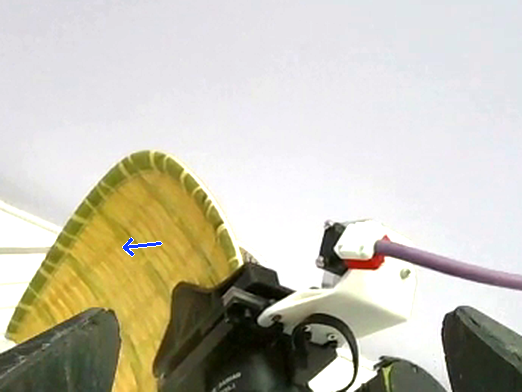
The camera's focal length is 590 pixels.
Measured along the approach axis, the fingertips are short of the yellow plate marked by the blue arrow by 0.192 m.
